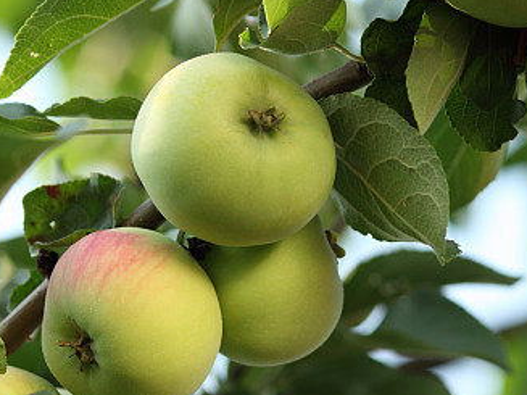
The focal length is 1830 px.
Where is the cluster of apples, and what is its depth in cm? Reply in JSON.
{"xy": [232, 250], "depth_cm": 52.0}
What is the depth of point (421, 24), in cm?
52.7
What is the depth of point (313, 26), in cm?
52.6
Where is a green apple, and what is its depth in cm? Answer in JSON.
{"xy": [232, 150], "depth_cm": 48.5}
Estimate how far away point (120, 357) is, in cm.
49.7
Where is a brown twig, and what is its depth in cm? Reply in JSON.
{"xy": [153, 216], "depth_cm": 54.7}
